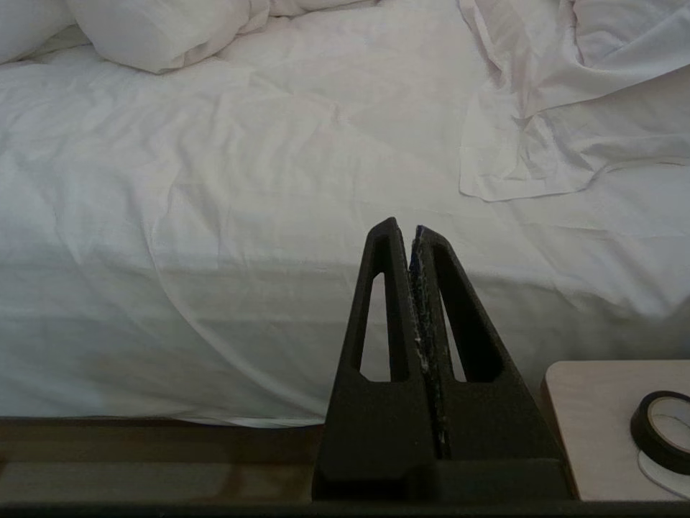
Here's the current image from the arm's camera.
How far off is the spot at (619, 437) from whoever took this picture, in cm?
31.9 cm
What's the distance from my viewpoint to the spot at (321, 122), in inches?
21.0 in
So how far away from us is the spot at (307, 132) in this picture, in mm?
516 mm
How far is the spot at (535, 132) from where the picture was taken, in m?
0.438 m
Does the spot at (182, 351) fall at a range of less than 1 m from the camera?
yes
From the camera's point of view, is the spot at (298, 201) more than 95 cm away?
no
